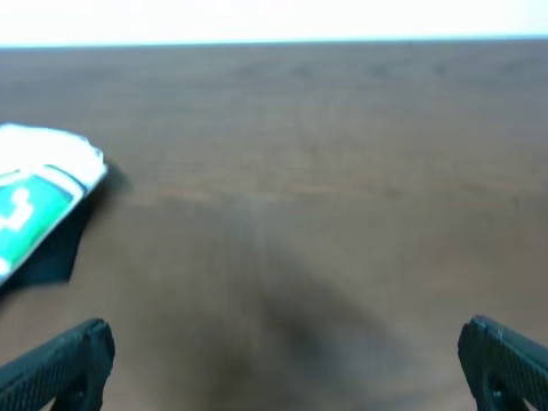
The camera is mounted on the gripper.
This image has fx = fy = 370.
* **the spot at x=433, y=179 depth (from camera):** 37.7 centimetres
* **the spot at x=465, y=193 distance from lens:** 36.2 centimetres
* **the spot at x=465, y=193–the spot at x=284, y=206 distance:** 18.1 centimetres
* **lens-to-spot at x=490, y=335 distance:** 8.2 centimetres
* **closer to viewer the spot at x=547, y=158 vs the spot at x=388, y=319:** The spot at x=388, y=319
* **camera depth of the spot at x=284, y=206:** 35.8 centimetres
* **direct distance the spot at x=388, y=319–the spot at x=490, y=335:** 20.9 centimetres
